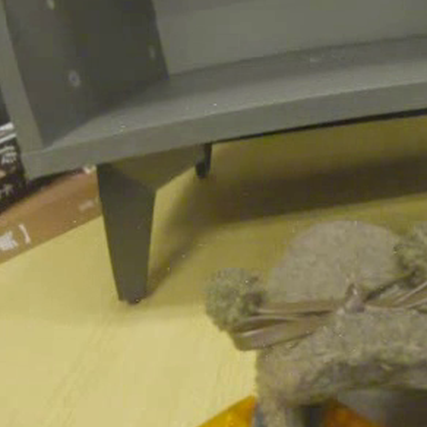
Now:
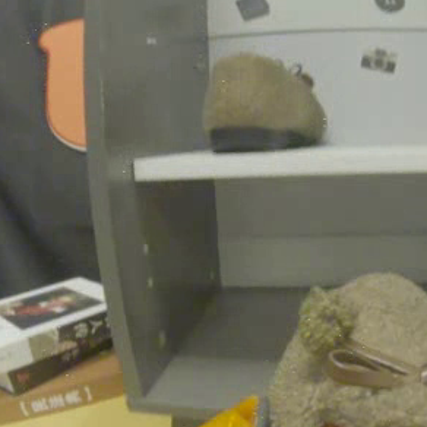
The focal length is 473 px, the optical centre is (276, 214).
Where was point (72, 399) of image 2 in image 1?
[6, 245]
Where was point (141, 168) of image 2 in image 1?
out of view
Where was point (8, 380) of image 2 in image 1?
out of view
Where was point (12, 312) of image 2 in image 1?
out of view
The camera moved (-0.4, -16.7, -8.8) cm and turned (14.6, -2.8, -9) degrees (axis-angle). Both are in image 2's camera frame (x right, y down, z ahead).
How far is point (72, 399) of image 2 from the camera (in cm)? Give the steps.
Match in image 1: (6, 245)
Lens distortion: too large to triangulate
Depth by eye ≈ 51.6 cm
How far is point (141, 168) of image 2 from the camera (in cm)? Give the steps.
Match in image 1: out of view, so can't triangulate
Depth by eye ≈ 35.1 cm
